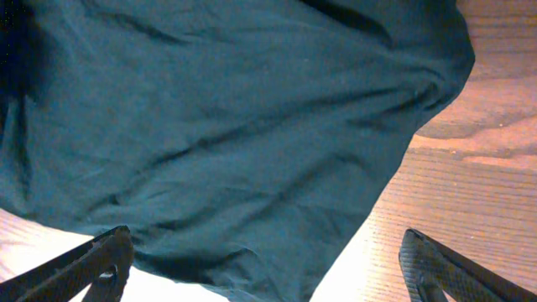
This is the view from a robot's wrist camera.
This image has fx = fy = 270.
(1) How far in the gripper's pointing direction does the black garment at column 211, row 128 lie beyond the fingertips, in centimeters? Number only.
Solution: 14.2
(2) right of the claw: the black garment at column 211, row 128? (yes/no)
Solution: No
